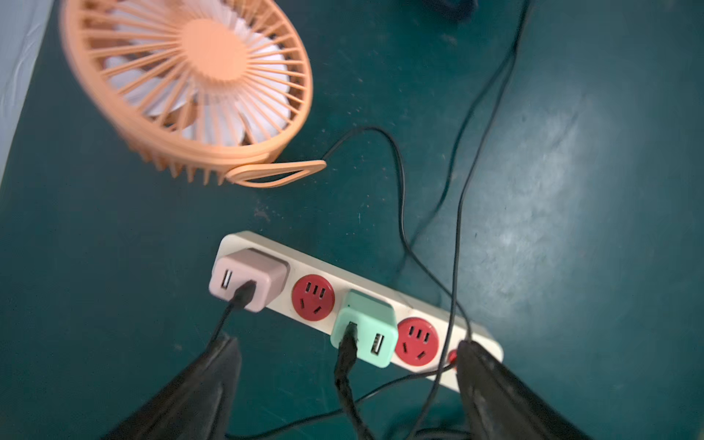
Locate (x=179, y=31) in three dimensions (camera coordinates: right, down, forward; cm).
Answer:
(-9.5, -9.6, 13.8)

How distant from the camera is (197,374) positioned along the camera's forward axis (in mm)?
76

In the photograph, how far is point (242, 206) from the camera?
24.0 centimetres

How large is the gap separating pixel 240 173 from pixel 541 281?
255mm

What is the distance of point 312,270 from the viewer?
0.674ft

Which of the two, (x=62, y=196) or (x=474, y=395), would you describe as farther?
(x=62, y=196)

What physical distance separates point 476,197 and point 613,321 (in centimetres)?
15.0

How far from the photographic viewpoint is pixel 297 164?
185 millimetres

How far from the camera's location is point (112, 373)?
0.256 meters

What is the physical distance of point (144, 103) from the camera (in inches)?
4.89

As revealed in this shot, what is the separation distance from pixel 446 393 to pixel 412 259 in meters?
0.117

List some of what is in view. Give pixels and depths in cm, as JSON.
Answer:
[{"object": "orange fan", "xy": [213, 57], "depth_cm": 14.6}, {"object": "power strip", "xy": [313, 297], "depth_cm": 20.3}, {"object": "pink adapter", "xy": [245, 276], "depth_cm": 16.1}]

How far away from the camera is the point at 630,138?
206 millimetres

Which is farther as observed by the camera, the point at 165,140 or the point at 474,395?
the point at 165,140

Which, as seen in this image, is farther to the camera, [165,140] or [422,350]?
[422,350]

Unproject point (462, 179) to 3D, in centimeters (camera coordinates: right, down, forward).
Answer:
(10.1, -2.9, 21.9)

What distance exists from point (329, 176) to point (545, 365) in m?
0.247

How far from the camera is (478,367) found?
7.7 cm
